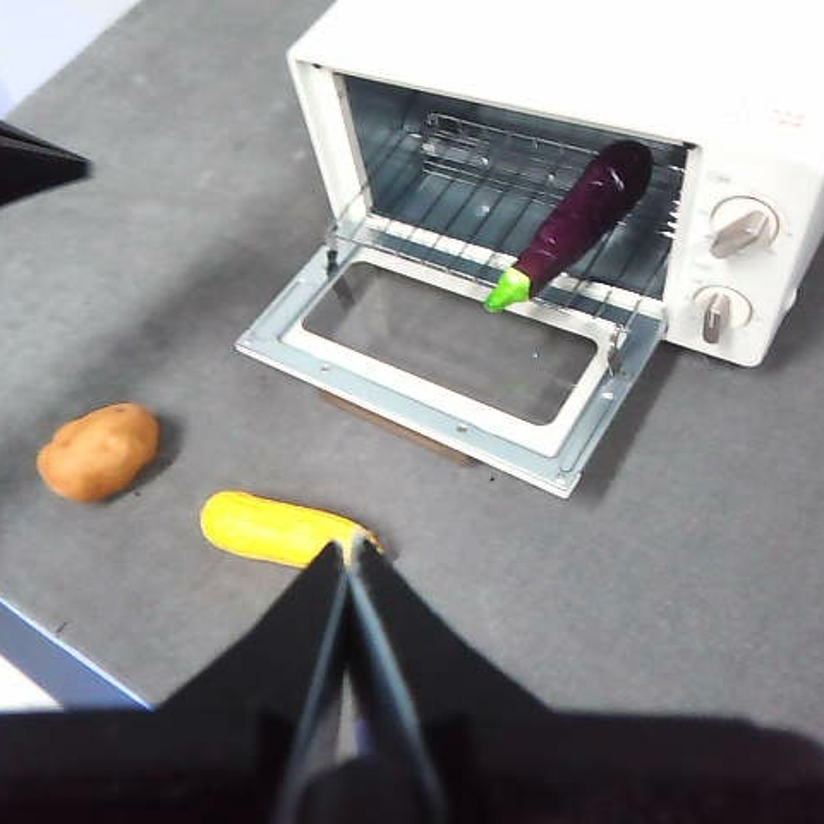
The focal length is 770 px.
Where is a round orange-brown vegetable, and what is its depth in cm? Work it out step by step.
Location: (98, 452)
Edge pixels: (45, 482), (160, 424)
Size in the image = √((160 - 45)² + (482 - 424)²) = 129 px
True size ≈ 9.5 cm
Distance from the camera = focal length × true size / size in the image = 770 × 9.5 / 129 = 56.7 cm
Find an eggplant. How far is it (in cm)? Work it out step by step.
Location: (570, 227)
Edge pixels: (549, 214), (591, 247)
Size in the image = √((591 - 549)² + (247 - 214)²) = 53 px
True size ≈ 3.7 cm
Distance from the camera = focal length × true size / size in the image = 770 × 3.7 / 53 = 53.8 cm
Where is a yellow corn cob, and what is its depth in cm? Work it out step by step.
Location: (277, 524)
Edge pixels: (284, 565), (297, 505)
Size in the image = √((297 - 284)² + (565 - 505)²) = 61 px
True size ≈ 4.2 cm
Distance from the camera = focal length × true size / size in the image = 770 × 4.2 / 61 = 53.0 cm
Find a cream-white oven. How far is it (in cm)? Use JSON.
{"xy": [751, 102], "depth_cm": 43.4}
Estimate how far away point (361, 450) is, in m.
0.603
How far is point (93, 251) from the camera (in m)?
0.792
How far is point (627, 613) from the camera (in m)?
0.495
